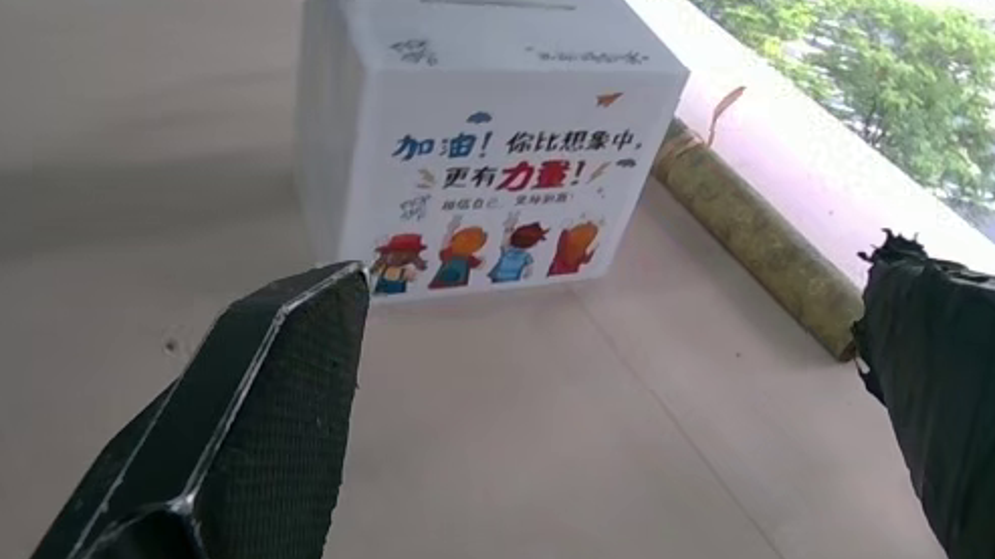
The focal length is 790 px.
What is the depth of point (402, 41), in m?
0.393
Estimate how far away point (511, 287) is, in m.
0.490
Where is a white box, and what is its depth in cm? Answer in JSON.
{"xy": [489, 95], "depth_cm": 40.7}
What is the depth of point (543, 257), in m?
0.492
